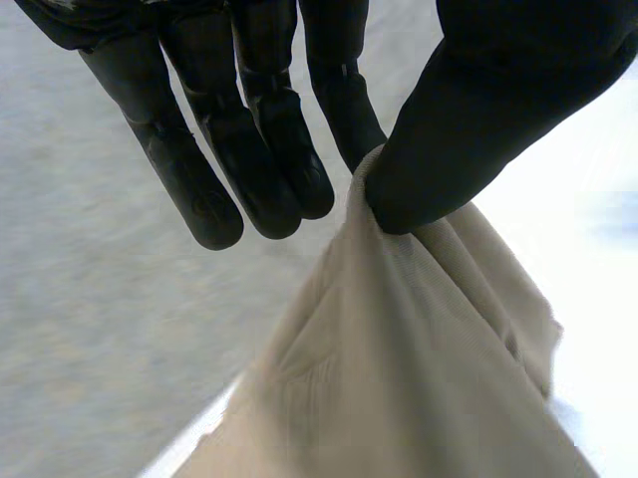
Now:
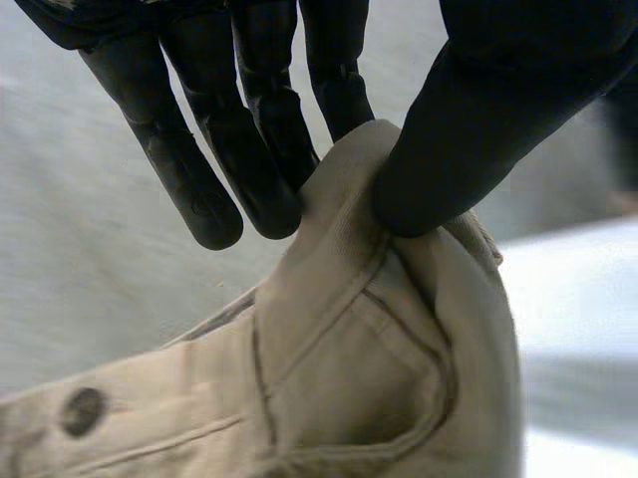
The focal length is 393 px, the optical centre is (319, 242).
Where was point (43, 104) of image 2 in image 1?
out of view
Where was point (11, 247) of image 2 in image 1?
[54, 78]
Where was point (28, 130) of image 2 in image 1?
out of view
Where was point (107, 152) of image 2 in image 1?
out of view
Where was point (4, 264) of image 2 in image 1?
[51, 97]
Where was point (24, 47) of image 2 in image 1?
out of view
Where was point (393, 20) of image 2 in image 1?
out of view
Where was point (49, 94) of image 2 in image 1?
out of view
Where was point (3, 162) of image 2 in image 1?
out of view
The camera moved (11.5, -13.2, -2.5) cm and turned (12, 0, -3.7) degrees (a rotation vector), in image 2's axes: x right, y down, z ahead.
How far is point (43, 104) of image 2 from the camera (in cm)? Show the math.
Same point in image 1: out of view, so can't triangulate
Depth ≈ 61.6 cm
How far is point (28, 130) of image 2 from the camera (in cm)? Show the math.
Same point in image 1: out of view, so can't triangulate
Depth ≈ 60.1 cm
